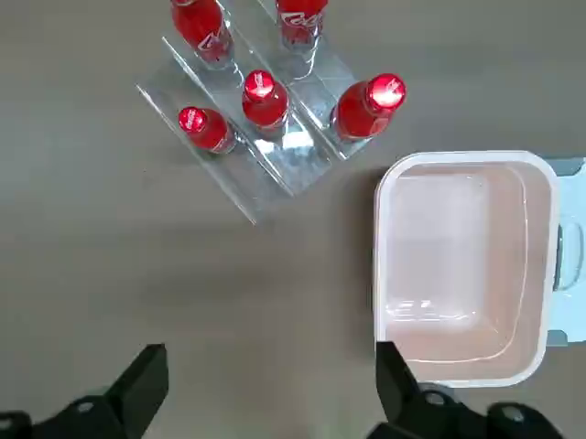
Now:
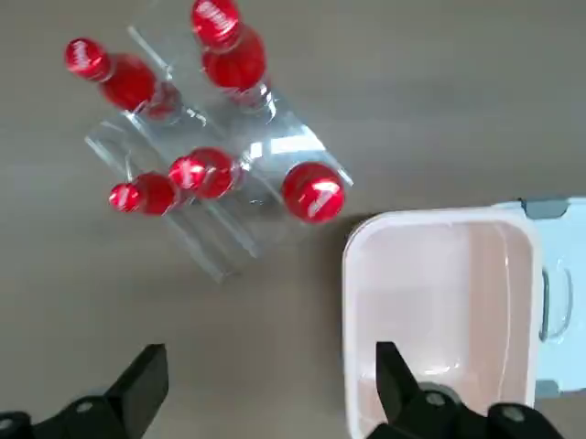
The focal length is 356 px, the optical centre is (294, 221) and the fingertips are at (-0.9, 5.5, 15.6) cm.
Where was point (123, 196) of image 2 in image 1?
[190, 118]
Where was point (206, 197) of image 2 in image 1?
[258, 126]
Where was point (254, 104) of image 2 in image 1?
[307, 42]
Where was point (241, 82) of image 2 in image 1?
[307, 7]
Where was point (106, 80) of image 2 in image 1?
[185, 5]
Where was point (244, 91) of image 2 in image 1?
[308, 18]
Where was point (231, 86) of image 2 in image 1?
[297, 11]
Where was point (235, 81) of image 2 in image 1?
[303, 5]
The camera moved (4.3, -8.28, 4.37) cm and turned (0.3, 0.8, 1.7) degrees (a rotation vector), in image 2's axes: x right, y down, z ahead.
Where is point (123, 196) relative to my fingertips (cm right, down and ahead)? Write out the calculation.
In image 1: (190, 118)
Lens distortion: small
With the camera's turn undone = (190, 118) rotated by (-0.3, -0.8, -1.7) degrees = (182, 123)
Disparity in y = 123 − 196 = -73 px
Pixels from centre = 123 − 221 = -98 px
Depth = (focal length × move down − pixels from centre × move ahead) / disparity = (356 × (-8.28) − (-98) × 4.37) / (-73) = (-2947.68 − (-428.26)) / (-73) = -2519.42 / (-73) = 34.5 cm
Right of the camera = (x − centre x) × depth / focal length = (123 − 294) × 34.5 / 356 = -16.6 cm
Down from the camera = (y − centre y) × depth / focal length = (196 − 221) × 34.5 / 356 = -2.4 cm
From the fingertips = (right, down, depth) − fingertips = (-16.6, -2.4, 34.5) − (-0.9, 5.5, 15.6) = (-15.7, -7.9, 18.9) cm
Between the fingers? no
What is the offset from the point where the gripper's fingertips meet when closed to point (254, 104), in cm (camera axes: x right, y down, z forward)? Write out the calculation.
In image 1: (307, 42)
Lens distortion: small
With the camera's turn undone = (307, 42) rotated by (-0.3, -0.8, -1.7) degrees = (297, 44)
Disparity in y = 44 − 104 = -60 px
Pixels from centre = 44 − 221 = -177 px
Depth = (focal length × move down − pixels from centre × move ahead) / disparity = (356 × (-8.28) − (-177) × 4.37) / (-60) = (-2947.68 − (-773.49)) / (-60) = -2174.19 / (-60) = 36.2 cm
Right of the camera = (x − centre x) × depth / focal length = (254 − 294) × 36.2 / 356 = -4.1 cm
Down from the camera = (y − centre y) × depth / focal length = (104 − 221) × 36.2 / 356 = -11.9 cm
From the fingertips = (right, down, depth) − fingertips = (-4.1, -11.9, 36.2) − (-0.9, 5.5, 15.6) = (-3.2, -17.4, 20.6) cm
Between the fingers? no
